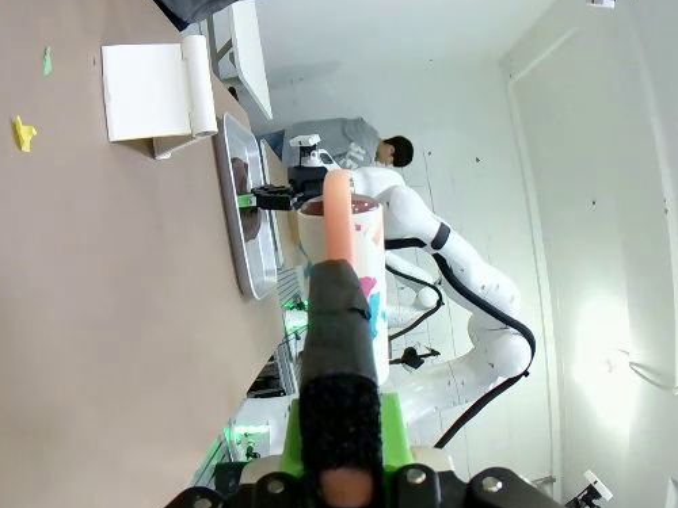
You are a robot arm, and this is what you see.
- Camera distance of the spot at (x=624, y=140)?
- Approximately 257.8 cm.
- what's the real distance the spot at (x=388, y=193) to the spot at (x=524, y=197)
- Approximately 357.2 cm.
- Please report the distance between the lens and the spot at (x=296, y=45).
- Maybe 369.0 cm.
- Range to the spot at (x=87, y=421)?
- The depth is 30.9 cm.
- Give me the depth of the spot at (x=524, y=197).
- Close to 408.3 cm.
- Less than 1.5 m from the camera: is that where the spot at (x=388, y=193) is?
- yes
